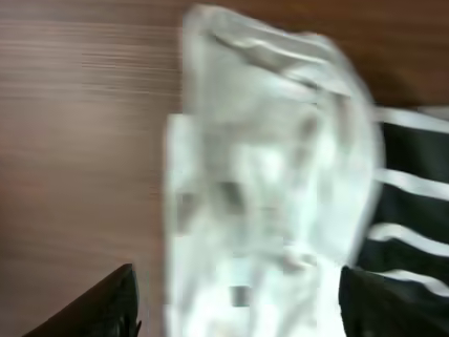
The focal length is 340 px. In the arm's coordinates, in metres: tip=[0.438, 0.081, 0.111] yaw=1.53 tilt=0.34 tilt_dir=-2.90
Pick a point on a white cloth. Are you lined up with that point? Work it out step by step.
White cloth: pixel (271, 178)
Spot straight below the gripper: (265, 196)
Error right in the image ≈ 0.004 m
Error up in the image ≈ 0.011 m
Image right, in the arm's axes = (cos(yaw), sin(yaw)) = (cos(1.53), sin(1.53)) = (0.041, 0.999)
Image up, in the arm's axes = (-sin(yaw), cos(yaw)) = (-0.999, 0.041)
Move = error right · image right + error up · image up = 0.004 · (0.041, 0.999) + 0.011 · (-0.999, 0.041) = (-0.011, 0.004) m
New position = tip + move = (0.438, 0.081) + (-0.011, 0.004) = (0.427, 0.085) m
Length of the move = √((-0.011)² + 0.004²) = 0.012 m
Lined up (within 0.02 m)? 0.012 < 0.02, so yes
